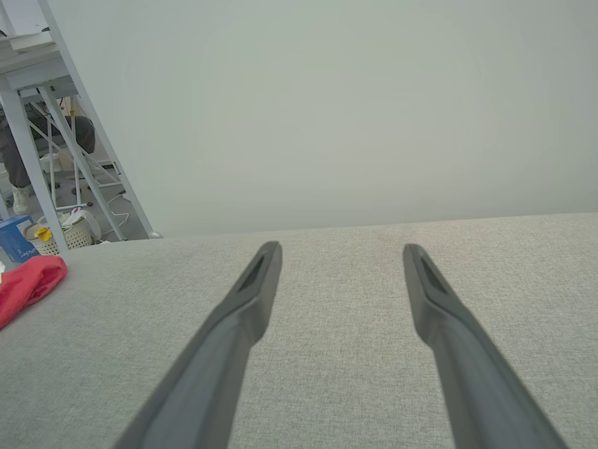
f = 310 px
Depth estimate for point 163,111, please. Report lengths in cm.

around 66.6 centimetres

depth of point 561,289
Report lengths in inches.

around 10.2 inches

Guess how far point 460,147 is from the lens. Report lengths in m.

around 0.508 metres

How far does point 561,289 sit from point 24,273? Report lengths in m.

around 0.631 metres

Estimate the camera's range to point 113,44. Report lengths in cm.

around 62.7 centimetres

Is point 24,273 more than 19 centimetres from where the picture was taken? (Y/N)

Y

